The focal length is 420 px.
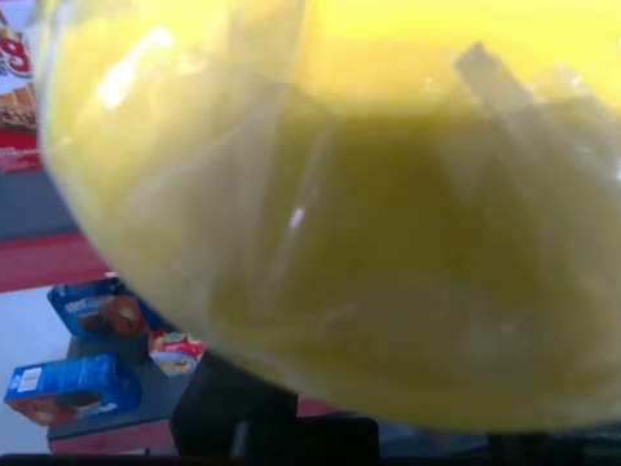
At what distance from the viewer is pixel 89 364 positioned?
58.4cm

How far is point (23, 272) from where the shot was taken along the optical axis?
336 millimetres

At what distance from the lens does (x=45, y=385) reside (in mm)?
572

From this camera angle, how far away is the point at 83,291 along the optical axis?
0.65 meters

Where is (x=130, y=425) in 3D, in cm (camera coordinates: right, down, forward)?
(-26.6, 28.5, 64.0)

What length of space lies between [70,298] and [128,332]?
101 millimetres

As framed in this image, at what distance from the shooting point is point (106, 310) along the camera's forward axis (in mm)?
673

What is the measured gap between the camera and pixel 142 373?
0.67 metres

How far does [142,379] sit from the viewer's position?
66.6cm

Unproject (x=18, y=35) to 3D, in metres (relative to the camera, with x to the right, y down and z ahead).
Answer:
(-0.191, -0.130, 0.292)

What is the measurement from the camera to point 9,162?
1.179 feet

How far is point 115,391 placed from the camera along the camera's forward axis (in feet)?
1.95

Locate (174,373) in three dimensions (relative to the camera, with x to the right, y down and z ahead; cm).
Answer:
(-20.6, 21.3, 65.4)

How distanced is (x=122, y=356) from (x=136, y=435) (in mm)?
121
